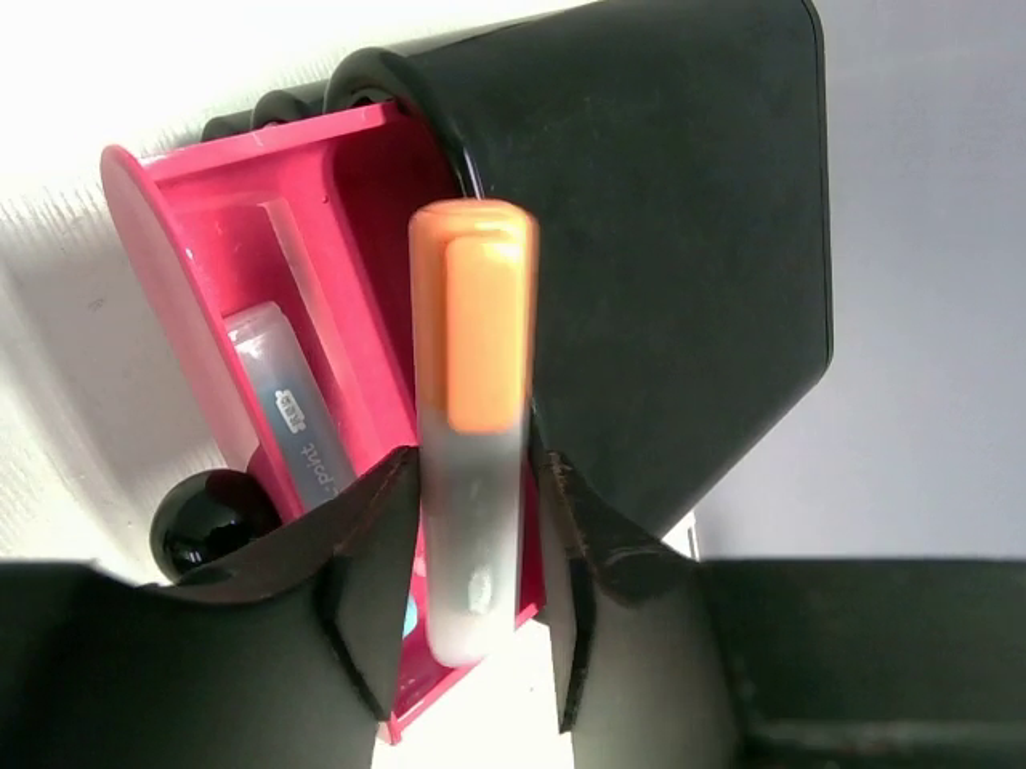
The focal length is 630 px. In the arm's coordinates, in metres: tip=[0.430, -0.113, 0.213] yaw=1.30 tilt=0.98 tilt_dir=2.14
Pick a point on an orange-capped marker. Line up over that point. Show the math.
Orange-capped marker: at (472, 247)
Where the gripper would land: (478, 461)
Gap right in the picture ~ -0.016 m
Gap up in the picture ~ 0.050 m
Picture right, in the arm's axes = (cos(yaw), sin(yaw)) = (cos(1.30), sin(1.30)) = (0.267, 0.964)
Picture up, in the arm's axes = (-sin(yaw), cos(yaw)) = (-0.964, 0.267)
Move = gap right * picture right + gap up * picture up = -0.016 * (0.267, 0.964) + 0.050 * (-0.964, 0.267) = (-0.052, -0.002) m
Target = tip + move = (0.430, -0.113) + (-0.052, -0.002) = (0.378, -0.115) m
Distance to move = sqrt((-0.052)**2 + (-0.002)**2) = 0.052 m
Lined up before moving (within 0.02 m)? 0.052 >= 0.02, so no
